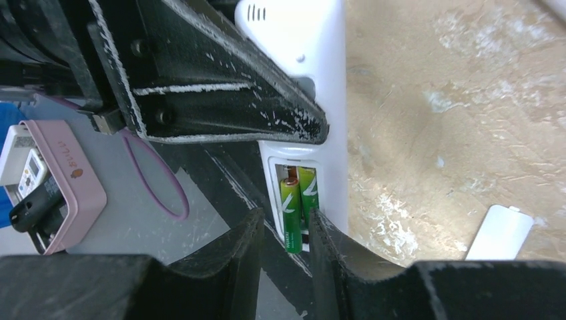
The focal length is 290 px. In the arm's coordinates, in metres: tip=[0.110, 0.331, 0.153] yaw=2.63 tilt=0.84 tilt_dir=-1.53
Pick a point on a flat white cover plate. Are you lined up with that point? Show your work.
Flat white cover plate: at (499, 232)
Going straight down, the gripper lands at: (291, 211)
Error right in the image ~ 0.105 m
Error up in the image ~ -0.033 m
Image right, in the arm's axes = (cos(yaw), sin(yaw)) = (cos(2.63), sin(2.63)) = (-0.872, 0.490)
Image up, in the arm's axes = (-sin(yaw), cos(yaw)) = (-0.490, -0.872)
Move = error right * image right + error up * image up = 0.105 * (-0.872, 0.490) + (-0.033) * (-0.490, -0.872) = (-0.075, 0.080) m
Goal = tip + move = (0.110, 0.331) + (-0.075, 0.080) = (0.035, 0.411) m
Length of the move = sqrt((-0.075)**2 + 0.080**2) = 0.110 m
Lined up (within 0.02 m)? 0.110 >= 0.02, so no
